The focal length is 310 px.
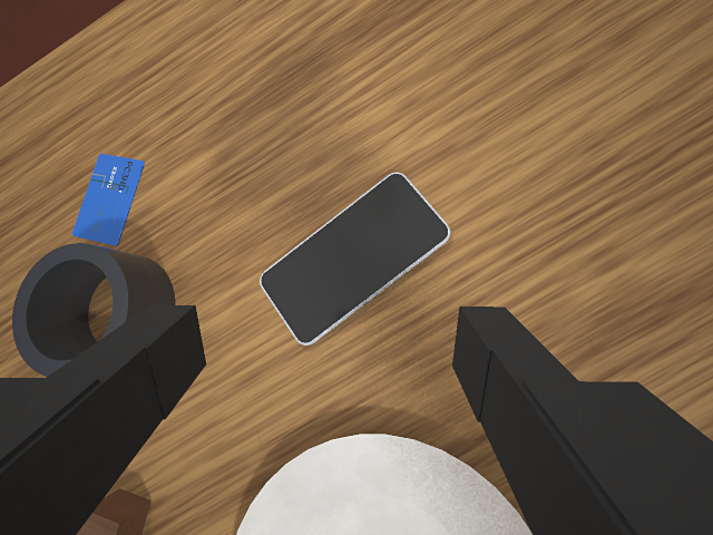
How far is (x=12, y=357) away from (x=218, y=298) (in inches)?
8.37

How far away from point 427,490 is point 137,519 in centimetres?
22.3

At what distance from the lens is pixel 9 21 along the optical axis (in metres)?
1.717

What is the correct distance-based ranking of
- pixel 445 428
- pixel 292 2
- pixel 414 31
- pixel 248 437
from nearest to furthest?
pixel 445 428 → pixel 248 437 → pixel 414 31 → pixel 292 2

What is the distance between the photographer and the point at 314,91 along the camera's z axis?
11.20 inches

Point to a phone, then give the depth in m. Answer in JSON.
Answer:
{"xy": [353, 258], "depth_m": 0.247}

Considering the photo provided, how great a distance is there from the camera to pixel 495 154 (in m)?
0.251

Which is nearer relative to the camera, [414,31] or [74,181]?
[414,31]

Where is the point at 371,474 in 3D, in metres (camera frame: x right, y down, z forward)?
(0.011, 0.147, 0.220)

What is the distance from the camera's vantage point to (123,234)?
293mm

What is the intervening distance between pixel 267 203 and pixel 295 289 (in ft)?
0.274

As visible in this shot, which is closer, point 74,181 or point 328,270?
point 328,270

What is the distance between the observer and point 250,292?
10.43 inches

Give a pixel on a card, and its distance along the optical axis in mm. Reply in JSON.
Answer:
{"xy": [108, 198], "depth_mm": 300}

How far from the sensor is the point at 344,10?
0.960 ft

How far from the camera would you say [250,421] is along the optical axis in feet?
0.816

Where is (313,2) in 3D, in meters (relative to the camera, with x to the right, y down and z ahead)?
(-0.041, -0.256, 0.299)

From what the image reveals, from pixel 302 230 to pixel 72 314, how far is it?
8.50 inches

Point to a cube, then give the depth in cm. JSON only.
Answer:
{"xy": [118, 515], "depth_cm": 22.9}

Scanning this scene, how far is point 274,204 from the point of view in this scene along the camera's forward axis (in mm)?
274
